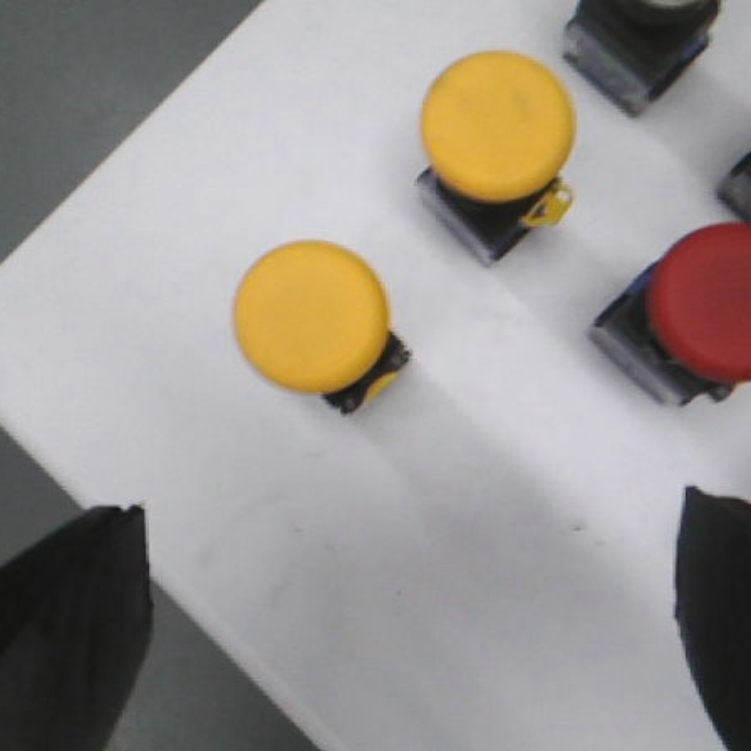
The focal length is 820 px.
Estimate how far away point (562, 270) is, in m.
0.269
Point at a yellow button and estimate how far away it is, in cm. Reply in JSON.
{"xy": [497, 118], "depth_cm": 20.0}
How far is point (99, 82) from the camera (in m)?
1.089
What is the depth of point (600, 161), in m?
0.272
